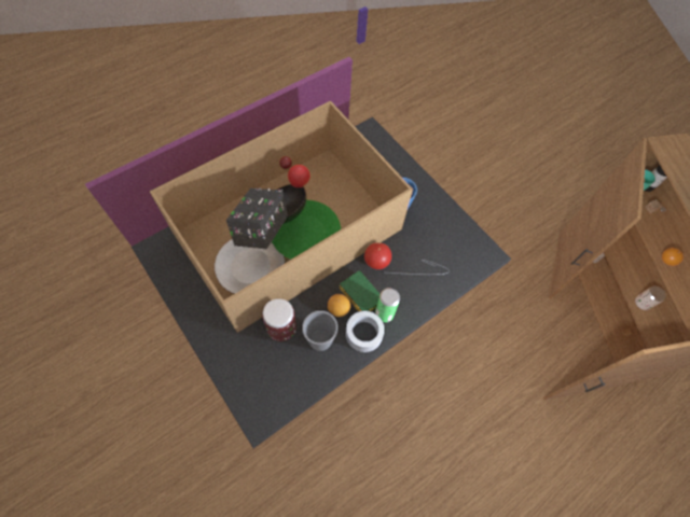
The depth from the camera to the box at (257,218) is 1.26 m.
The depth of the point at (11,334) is 2.28 m.
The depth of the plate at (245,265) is 1.44 m.
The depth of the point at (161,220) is 1.70 m.
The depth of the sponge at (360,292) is 1.39 m.
